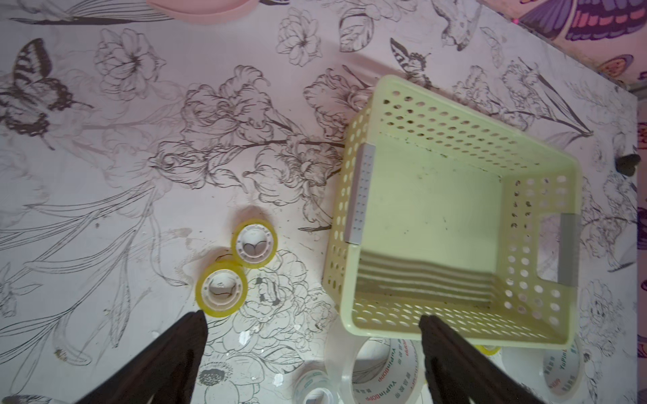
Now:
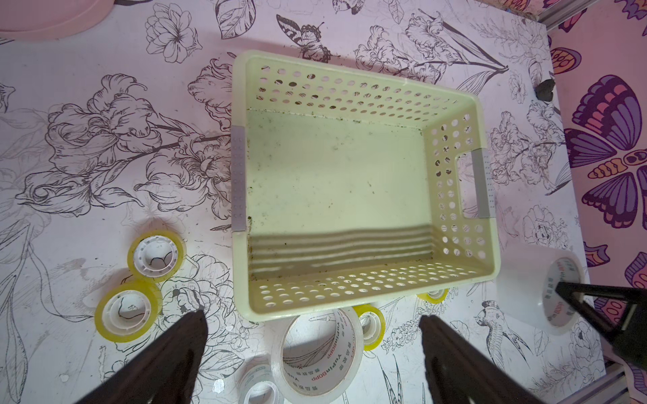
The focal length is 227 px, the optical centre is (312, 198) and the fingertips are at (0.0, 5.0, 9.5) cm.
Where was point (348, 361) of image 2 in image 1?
[407, 392]
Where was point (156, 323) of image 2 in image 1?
[241, 305]
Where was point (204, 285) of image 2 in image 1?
[283, 280]
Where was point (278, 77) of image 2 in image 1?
[400, 102]
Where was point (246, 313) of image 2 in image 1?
[348, 324]
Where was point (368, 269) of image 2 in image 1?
[429, 303]
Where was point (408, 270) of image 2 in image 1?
[468, 315]
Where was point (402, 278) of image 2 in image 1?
[463, 323]
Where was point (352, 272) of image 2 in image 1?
[417, 303]
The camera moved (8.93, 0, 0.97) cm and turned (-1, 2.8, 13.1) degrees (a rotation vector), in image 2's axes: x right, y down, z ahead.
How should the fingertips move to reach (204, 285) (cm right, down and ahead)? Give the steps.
In image 1: (283, 280)
Lens distortion: small
Corrected for the turn = (283, 280) rotated by (1, -2.8, -13.1) degrees = (291, 282)
Disparity in x = 291 - 204 = 87 px
Pixels from centre = 291 - 312 = -21 px
Depth = (focal length × move right - pixels from centre × move ahead) / disparity = (227 × 8.93 - (-21) × 0.97) / 87 = (2027.11 - (-20.37)) / 87 = 2047.48 / 87 = 23.5 cm
Right of the camera ≈ -11.2 cm
Down from the camera ≈ 8.5 cm
From the fingertips = (right, down, depth) - fingertips = (-11.2, 8.5, 23.5) - (0.0, 5.0, 9.5) = (-11.2, 3.5, 14.0) cm
Would closing now pinch that exact spot? no
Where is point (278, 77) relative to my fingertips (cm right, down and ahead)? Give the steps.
In image 1: (400, 102)
Lens distortion: small
Corrected for the turn = (400, 102) rotated by (1, -2.8, -13.1) degrees = (364, 83)
Disparity in x = 364 - 278 = 86 px
Pixels from centre = 364 - 312 = 52 px
Depth = (focal length × move right - pixels from centre × move ahead) / disparity = (227 × 8.93 - 52 × 0.97) / 86 = (2027.11 - 50.44) / 86 = 1976.67 / 86 = 23.0 cm
Right of the camera ≈ -3.4 cm
Down from the camera ≈ -11.5 cm
From the fingertips = (right, down, depth) - fingertips = (-3.4, -11.5, 23.0) - (0.0, 5.0, 9.5) = (-3.4, -16.5, 13.5) cm
Would closing now pinch that exact spot? no
